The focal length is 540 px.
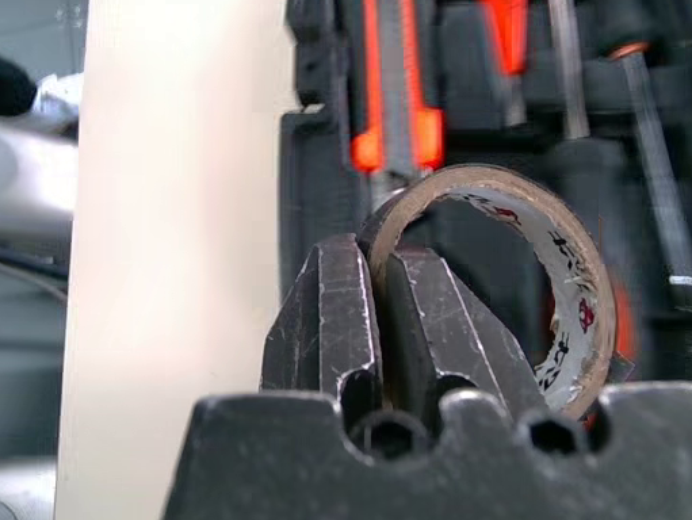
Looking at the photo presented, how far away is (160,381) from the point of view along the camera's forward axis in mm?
161

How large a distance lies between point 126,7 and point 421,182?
6.95 inches

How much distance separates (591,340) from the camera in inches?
3.81

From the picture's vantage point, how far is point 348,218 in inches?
6.41

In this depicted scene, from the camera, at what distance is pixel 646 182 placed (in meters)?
0.17

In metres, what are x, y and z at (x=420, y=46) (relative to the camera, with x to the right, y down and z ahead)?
(0.026, -0.074, 0.184)

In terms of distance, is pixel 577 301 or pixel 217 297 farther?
pixel 217 297

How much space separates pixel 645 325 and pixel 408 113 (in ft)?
0.32

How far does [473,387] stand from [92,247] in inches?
5.97

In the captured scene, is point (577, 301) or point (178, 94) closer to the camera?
point (577, 301)

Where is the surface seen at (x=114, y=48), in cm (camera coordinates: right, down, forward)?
(-8.9, -8.2, 20.2)

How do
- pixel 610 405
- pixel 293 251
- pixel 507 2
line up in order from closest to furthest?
pixel 610 405 → pixel 293 251 → pixel 507 2

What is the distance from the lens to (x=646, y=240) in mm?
167

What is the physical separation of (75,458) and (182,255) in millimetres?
67

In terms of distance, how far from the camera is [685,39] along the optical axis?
0.577ft

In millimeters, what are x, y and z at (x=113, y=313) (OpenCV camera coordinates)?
(-73, 17, 168)

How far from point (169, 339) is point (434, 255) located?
108 millimetres

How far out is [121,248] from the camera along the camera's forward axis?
0.17 meters

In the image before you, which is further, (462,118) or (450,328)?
(462,118)

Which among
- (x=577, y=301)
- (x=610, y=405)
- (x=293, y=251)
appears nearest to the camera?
(x=610, y=405)

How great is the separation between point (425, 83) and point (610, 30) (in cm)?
6.6

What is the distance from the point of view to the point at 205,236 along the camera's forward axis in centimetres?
17.5

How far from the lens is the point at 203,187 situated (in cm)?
18.1
